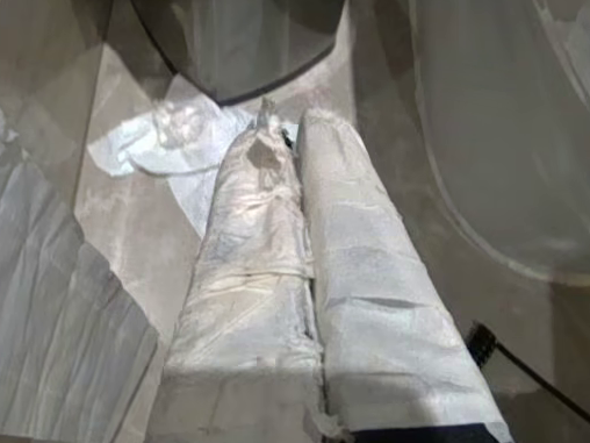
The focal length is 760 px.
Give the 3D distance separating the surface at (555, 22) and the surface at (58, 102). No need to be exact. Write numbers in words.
Forty-three centimetres

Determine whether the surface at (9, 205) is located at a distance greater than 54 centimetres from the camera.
Nope

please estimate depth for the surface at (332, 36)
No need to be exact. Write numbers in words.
Seventy-seven centimetres

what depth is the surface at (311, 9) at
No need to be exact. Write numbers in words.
Sixty-eight centimetres

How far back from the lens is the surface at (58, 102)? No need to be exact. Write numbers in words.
Sixty-five centimetres

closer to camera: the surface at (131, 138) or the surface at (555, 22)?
The surface at (555, 22)

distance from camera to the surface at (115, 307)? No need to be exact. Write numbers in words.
Forty-eight centimetres

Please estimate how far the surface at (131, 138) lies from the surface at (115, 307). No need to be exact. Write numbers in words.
Thirty-one centimetres

